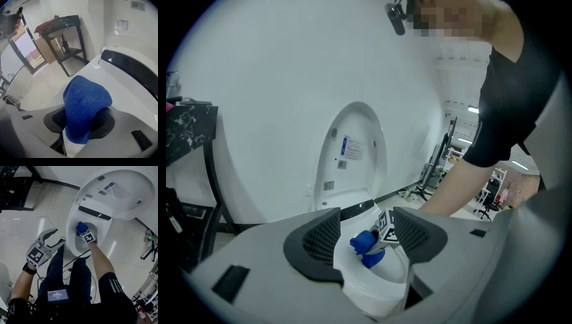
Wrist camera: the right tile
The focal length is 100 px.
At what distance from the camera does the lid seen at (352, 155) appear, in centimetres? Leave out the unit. 46.9
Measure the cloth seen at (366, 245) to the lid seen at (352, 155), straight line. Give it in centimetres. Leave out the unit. 38.8
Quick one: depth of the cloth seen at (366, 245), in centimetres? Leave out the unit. 27.4
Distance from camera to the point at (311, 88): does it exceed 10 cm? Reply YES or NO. YES
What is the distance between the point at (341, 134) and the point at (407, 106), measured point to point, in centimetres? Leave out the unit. 69.0
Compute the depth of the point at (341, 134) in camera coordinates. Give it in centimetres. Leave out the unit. 39.8
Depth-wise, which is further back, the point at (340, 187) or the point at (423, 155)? point at (423, 155)
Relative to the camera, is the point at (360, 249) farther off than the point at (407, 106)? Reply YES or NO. NO
